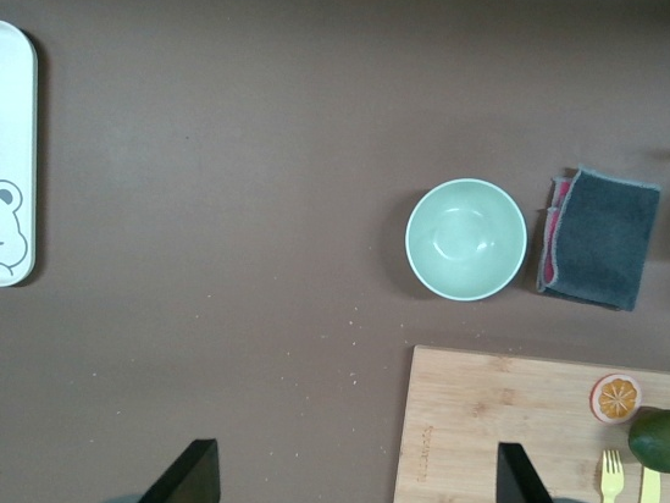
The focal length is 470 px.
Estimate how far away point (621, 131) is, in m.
0.510
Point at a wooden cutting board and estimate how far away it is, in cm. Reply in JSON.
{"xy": [470, 401], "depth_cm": 52.5}
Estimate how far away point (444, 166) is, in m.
0.509
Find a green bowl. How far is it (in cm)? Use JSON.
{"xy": [465, 227], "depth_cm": 50.1}
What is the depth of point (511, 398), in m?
0.527
